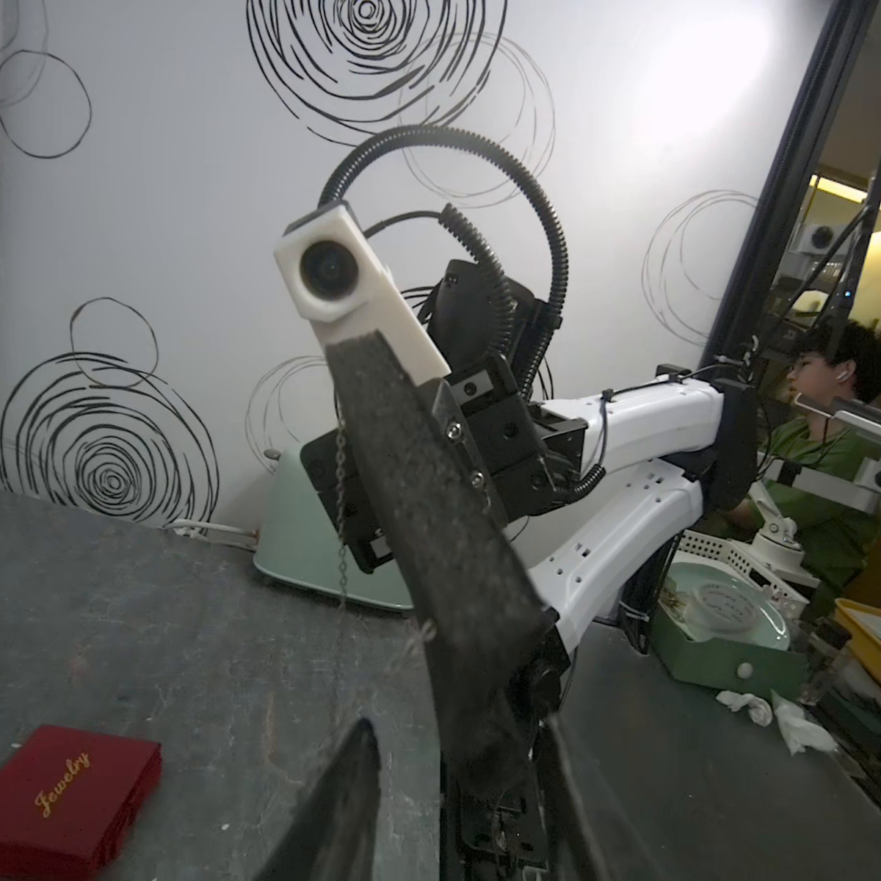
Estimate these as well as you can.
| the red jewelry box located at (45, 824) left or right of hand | left |
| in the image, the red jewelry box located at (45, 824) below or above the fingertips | below |
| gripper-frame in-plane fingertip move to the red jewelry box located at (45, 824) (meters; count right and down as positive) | -0.253, 0.242 |
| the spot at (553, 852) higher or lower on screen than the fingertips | lower |
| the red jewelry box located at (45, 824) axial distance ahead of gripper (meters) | 0.108 |
